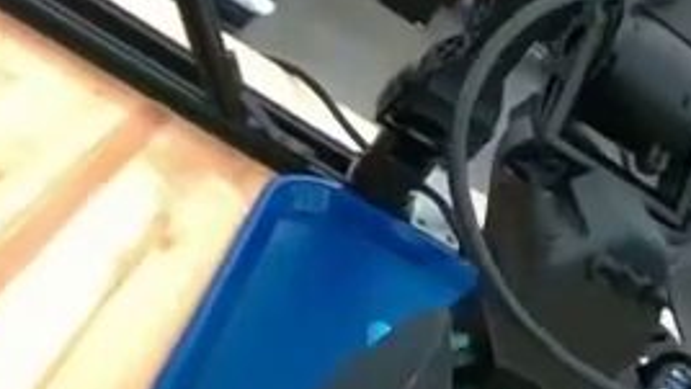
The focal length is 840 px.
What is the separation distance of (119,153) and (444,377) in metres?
0.531

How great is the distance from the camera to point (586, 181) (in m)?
0.317

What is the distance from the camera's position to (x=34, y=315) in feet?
1.507

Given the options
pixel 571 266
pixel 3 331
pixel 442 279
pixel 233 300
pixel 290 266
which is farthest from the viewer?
pixel 442 279

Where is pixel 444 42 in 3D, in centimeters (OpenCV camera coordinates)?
(7.8, -11.7, 63.8)

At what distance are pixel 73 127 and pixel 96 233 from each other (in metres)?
0.101

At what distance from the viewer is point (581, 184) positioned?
0.316 m

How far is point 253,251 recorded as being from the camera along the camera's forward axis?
0.579m

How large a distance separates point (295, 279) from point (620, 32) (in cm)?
32.6

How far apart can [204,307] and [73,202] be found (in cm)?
11.1

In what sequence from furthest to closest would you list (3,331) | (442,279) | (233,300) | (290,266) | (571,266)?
(442,279) → (290,266) → (233,300) → (3,331) → (571,266)

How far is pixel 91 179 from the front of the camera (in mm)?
567

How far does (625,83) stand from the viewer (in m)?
0.325

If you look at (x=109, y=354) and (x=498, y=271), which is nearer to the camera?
(x=498, y=271)

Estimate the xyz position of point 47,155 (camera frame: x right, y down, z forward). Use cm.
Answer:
(-18.0, -2.4, 56.1)

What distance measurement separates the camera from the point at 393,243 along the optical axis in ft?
2.211

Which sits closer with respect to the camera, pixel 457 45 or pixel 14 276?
pixel 14 276

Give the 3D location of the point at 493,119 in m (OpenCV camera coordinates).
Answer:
(0.105, -0.052, 0.575)

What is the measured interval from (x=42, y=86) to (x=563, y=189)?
1.372ft

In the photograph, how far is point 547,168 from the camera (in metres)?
0.331

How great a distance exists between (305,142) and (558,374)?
0.424m

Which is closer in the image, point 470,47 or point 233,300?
point 233,300

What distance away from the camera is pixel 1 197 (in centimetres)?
51.4
